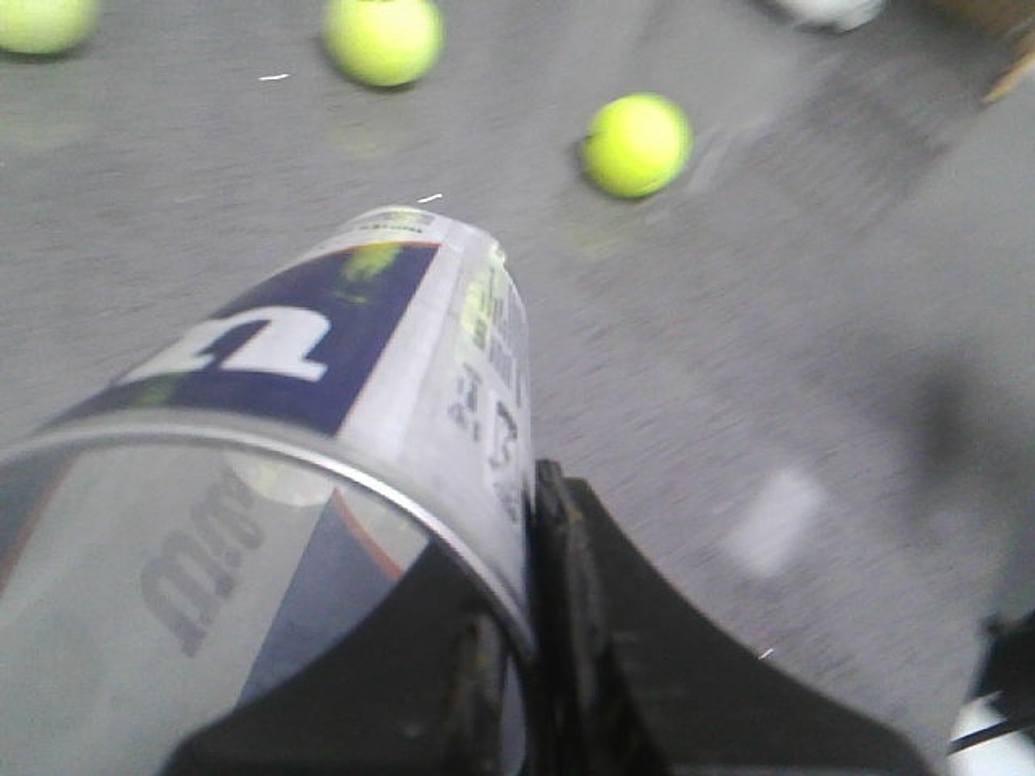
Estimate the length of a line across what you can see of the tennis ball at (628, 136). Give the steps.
True size ~ 7.0 cm
Edges: (601, 109), (672, 180)
Size in the image = sqrt((672 - 601)**2 + (180 - 109)**2) = 100 px
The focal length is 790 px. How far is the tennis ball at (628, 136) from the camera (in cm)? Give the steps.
Depth = focal length * true size / size in the image = 790 * 7.0 / 100 = 55.3 cm
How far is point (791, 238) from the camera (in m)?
0.593
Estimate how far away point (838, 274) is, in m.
0.584
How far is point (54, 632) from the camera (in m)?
0.122
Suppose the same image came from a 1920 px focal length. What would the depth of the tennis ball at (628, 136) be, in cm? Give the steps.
Depth = focal length * true size / size in the image = 1920 * 7.0 / 100 = 134.4 cm
